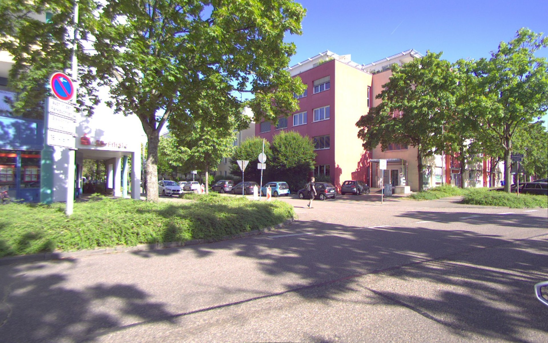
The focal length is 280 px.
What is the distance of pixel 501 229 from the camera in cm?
834

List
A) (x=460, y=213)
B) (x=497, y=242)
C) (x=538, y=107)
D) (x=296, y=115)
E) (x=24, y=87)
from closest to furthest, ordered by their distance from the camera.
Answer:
(x=497, y=242)
(x=24, y=87)
(x=460, y=213)
(x=538, y=107)
(x=296, y=115)

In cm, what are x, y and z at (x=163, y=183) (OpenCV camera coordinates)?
(-1096, 95, 2729)

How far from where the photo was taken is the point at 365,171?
3662 cm

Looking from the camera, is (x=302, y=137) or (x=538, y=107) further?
(x=302, y=137)

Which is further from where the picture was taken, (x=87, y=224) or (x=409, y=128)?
(x=409, y=128)

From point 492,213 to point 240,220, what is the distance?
11447 mm

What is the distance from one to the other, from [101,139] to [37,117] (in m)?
3.15

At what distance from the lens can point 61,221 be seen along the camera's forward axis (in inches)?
237

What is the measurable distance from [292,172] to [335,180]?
202 inches

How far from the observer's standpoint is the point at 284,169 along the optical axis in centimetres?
3187

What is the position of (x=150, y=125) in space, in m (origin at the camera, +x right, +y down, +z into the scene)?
(-4.02, -1.47, 8.99)

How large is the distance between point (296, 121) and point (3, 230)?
33787mm

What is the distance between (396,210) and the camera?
13802 mm

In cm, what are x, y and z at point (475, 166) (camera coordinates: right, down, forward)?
(3292, -111, 4638)

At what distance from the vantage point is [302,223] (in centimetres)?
968

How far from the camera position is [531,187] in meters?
20.8

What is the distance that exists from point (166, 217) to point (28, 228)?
2659 mm

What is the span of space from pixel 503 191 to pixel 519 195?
0.77m

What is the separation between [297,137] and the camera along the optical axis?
32233 mm

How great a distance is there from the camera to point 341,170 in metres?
33.4

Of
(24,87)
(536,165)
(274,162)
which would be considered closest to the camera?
(24,87)

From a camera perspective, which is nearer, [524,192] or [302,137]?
[524,192]
